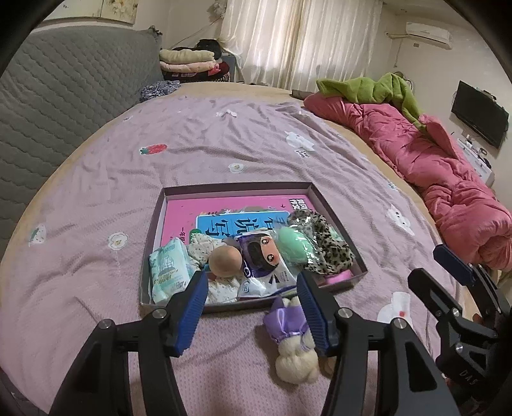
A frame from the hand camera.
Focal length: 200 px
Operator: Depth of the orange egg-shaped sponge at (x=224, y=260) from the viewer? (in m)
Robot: 0.221 metres
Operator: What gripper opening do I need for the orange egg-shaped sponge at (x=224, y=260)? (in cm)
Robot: 4.0 centimetres
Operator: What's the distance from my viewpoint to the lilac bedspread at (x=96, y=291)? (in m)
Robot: 0.199 metres
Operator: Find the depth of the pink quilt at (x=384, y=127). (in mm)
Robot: 684 millimetres
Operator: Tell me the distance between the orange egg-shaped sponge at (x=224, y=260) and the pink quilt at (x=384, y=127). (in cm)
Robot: 93.0 centimetres
